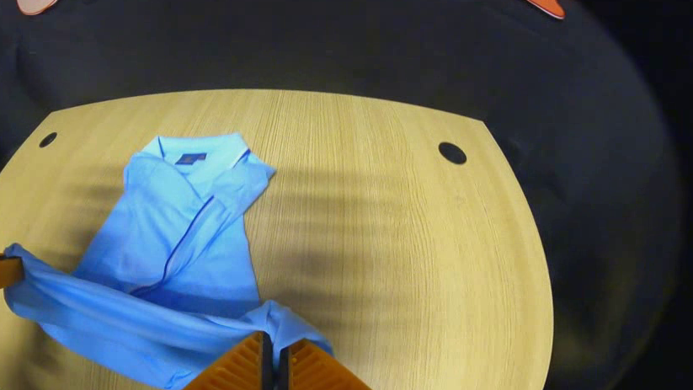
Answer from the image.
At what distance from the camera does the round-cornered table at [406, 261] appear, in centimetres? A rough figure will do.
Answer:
roughly 29 cm
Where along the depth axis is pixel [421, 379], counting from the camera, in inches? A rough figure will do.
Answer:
roughly 8 in
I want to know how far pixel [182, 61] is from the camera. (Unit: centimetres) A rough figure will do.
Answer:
roughly 38 cm
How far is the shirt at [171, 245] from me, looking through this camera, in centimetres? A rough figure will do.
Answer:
roughly 23 cm
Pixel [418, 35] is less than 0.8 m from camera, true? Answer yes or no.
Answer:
yes
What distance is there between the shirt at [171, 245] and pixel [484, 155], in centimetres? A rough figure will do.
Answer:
roughly 52 cm
